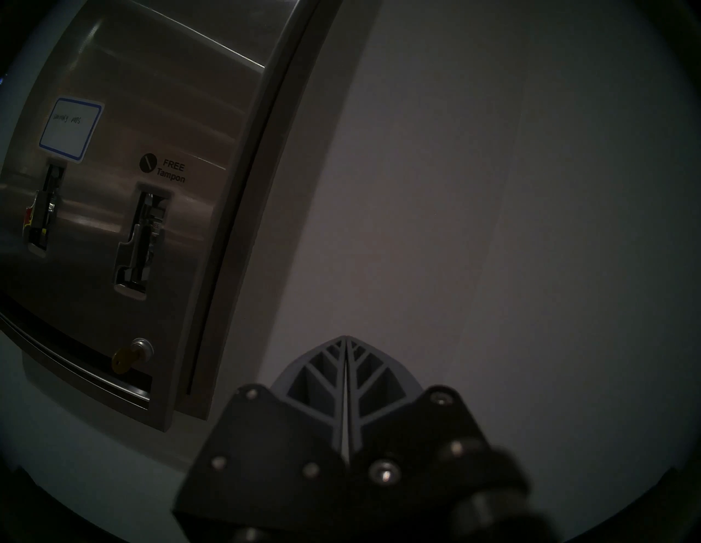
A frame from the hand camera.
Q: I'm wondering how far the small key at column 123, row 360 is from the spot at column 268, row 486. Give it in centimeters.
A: 20.8
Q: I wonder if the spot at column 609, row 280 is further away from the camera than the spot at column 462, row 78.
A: no
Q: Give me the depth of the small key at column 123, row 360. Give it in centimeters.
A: 18.1
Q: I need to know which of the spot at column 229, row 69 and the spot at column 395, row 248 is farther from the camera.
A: spot at column 395, row 248
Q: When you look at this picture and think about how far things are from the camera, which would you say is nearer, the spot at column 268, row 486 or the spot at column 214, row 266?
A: spot at column 268, row 486
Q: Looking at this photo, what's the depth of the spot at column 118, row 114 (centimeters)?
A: 19.6
